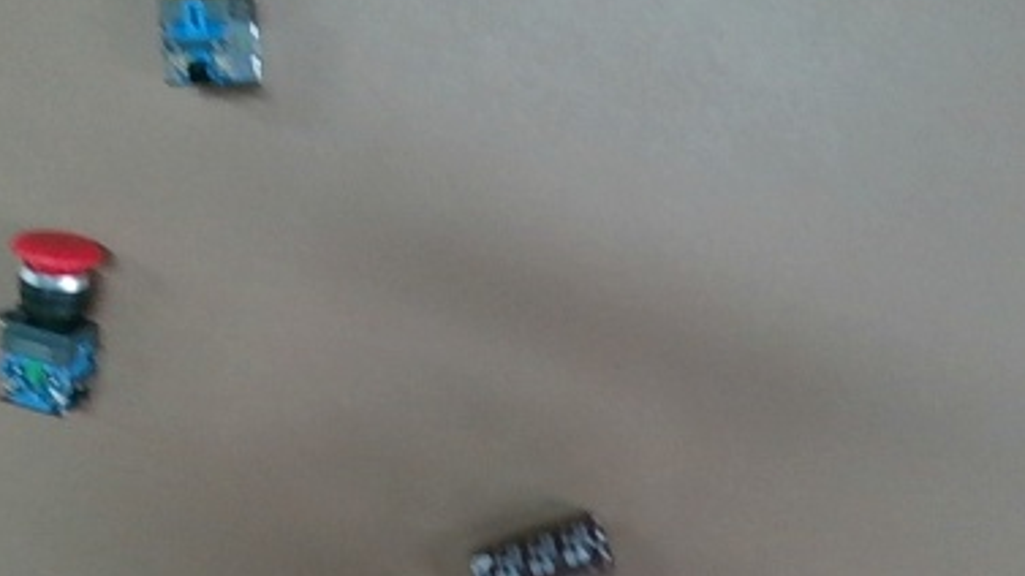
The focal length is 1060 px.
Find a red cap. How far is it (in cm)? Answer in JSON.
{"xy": [47, 251], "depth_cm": 45.8}
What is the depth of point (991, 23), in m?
0.413
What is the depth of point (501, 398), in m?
0.484
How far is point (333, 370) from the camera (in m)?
0.489
